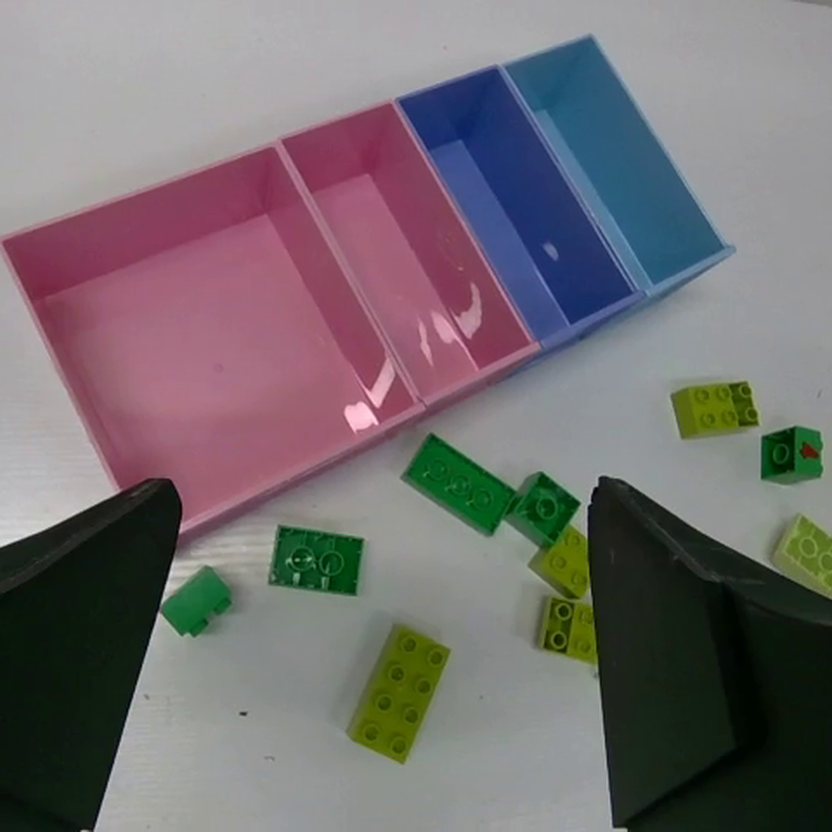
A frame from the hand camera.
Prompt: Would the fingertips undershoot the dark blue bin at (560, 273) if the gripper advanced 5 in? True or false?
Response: true

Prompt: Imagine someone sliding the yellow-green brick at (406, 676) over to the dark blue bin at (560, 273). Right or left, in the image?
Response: right

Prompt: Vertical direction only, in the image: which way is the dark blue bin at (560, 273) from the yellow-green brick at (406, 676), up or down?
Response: up

